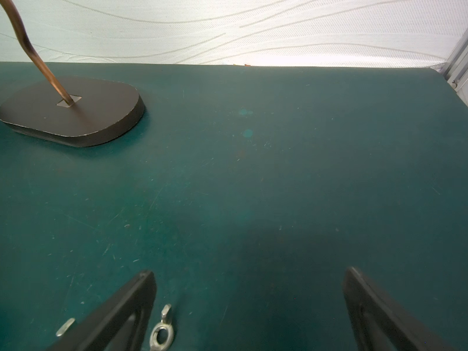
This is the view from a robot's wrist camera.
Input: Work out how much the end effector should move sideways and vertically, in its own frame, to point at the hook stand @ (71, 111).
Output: left by 245 mm, up by 37 mm
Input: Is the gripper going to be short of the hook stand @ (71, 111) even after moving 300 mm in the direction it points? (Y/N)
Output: N
